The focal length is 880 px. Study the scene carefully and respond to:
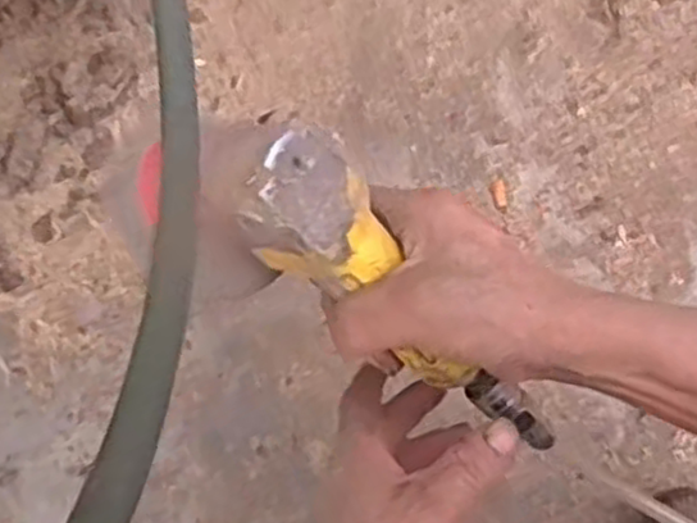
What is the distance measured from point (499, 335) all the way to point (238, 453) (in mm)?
363

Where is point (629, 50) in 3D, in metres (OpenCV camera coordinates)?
(0.253, -0.189, 0.786)

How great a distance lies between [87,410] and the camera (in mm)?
711

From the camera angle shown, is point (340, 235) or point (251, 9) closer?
point (340, 235)

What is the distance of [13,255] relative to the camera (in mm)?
751

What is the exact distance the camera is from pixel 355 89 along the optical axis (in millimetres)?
786

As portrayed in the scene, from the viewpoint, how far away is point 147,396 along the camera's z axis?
19.5 centimetres

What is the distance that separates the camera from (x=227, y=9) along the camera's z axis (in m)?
0.815

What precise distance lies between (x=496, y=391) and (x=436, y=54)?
16.63 inches

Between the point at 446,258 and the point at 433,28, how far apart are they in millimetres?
460

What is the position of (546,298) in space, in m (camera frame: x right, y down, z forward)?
(0.089, 0.016, 0.394)

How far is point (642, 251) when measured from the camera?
73.2 cm

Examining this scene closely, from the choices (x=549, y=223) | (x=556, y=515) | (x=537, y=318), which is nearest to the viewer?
(x=537, y=318)

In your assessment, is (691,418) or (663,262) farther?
(663,262)

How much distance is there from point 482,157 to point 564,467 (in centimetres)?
27.0

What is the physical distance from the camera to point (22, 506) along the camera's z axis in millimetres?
690

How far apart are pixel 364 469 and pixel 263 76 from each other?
46.1 cm

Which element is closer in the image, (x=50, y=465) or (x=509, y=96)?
(x=50, y=465)

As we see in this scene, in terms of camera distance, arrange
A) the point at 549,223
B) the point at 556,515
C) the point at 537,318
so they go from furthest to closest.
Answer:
1. the point at 549,223
2. the point at 556,515
3. the point at 537,318

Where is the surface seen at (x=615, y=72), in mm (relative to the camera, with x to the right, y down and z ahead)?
(239, -169, 781)

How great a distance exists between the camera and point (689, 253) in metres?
0.733

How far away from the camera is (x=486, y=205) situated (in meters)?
0.750

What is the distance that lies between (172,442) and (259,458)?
71mm
